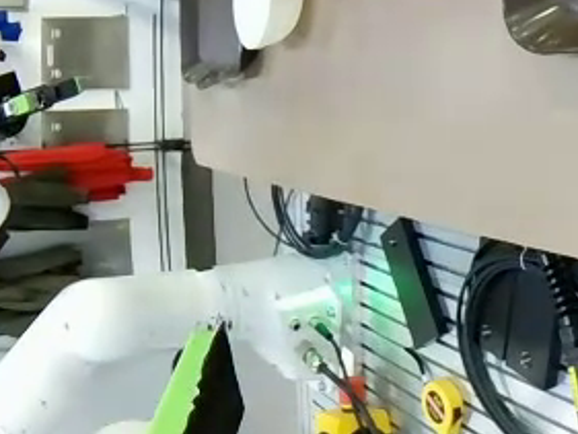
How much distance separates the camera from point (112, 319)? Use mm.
That's 936 millimeters.
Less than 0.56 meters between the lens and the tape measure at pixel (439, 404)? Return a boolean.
False
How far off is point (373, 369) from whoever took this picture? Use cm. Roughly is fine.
Roughly 101 centimeters from the viewpoint.
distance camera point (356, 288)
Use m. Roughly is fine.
The depth is 1.02 meters.
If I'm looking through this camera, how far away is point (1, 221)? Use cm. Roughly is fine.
It's about 111 centimeters away.
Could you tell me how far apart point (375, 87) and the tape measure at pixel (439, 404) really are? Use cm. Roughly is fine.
Around 40 centimeters, point to point.
